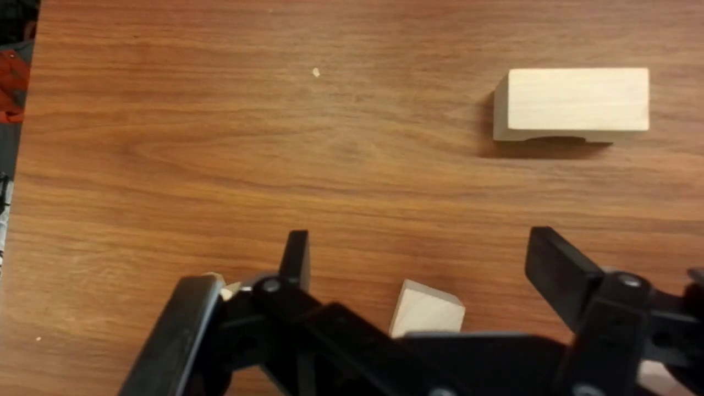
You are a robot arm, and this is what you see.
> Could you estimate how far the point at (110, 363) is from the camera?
0.239 m.
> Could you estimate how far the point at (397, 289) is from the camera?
0.220 m.
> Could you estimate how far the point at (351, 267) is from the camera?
0.224 m.
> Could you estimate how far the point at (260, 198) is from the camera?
0.234 m.
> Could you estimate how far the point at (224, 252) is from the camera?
0.235 m.
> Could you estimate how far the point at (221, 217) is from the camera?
0.237 m.
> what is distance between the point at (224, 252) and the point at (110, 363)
0.095 m.
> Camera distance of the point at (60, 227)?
0.250 m.
